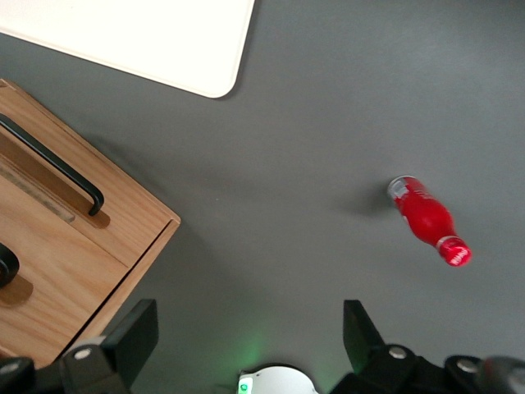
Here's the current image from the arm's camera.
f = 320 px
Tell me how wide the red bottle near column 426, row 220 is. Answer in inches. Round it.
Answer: 2in.
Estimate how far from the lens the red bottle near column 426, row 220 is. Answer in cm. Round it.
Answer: 38cm.
